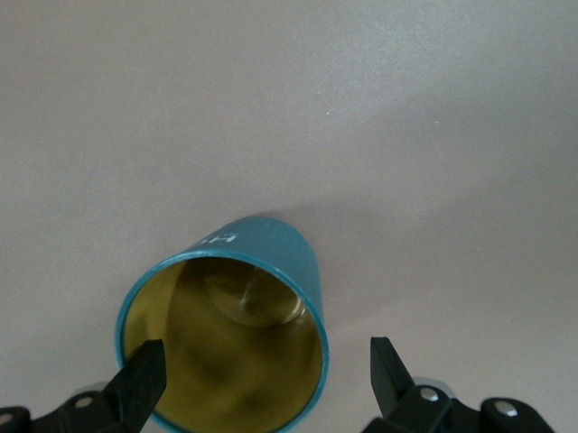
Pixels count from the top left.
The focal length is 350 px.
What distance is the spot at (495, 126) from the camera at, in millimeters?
Approximately 220 millimeters.
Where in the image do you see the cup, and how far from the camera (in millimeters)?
(227, 335), 204 millimeters
